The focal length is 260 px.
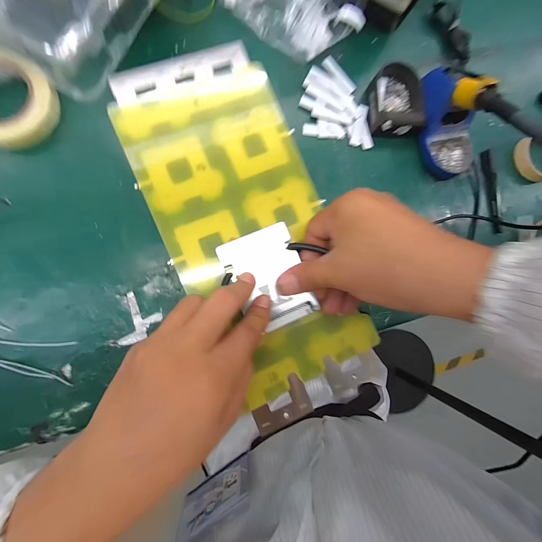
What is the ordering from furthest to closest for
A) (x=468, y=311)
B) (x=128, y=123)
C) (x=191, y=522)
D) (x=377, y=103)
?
(x=377, y=103) > (x=191, y=522) > (x=128, y=123) > (x=468, y=311)

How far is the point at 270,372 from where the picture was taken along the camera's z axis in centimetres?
21.7

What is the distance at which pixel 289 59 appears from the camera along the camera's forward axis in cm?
38.7

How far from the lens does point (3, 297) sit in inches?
12.44

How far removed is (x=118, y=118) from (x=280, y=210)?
15.5cm

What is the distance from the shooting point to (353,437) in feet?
1.04

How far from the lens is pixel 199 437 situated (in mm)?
133

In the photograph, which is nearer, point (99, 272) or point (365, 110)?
point (99, 272)

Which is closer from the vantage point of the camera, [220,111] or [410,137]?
[220,111]

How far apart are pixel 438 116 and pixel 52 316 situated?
1.942 feet

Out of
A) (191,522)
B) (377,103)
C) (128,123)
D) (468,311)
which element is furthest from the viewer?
(377,103)

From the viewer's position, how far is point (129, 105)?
21.5 cm

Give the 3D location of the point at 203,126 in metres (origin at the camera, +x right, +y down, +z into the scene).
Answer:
(-0.059, -0.127, 0.224)

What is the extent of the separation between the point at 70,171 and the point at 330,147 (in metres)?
0.39

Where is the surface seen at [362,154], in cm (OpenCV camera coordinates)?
(14.3, -18.1, 39.7)

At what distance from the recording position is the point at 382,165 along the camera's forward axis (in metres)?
0.40

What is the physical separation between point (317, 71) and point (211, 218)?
331mm

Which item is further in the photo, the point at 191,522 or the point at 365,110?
the point at 365,110

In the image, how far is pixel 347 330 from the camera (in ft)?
0.75

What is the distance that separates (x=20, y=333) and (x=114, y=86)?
312mm

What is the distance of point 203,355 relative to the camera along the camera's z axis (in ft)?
0.47

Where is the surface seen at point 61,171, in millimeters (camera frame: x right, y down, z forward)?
(-299, -143, 365)

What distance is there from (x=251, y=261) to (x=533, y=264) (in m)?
0.17
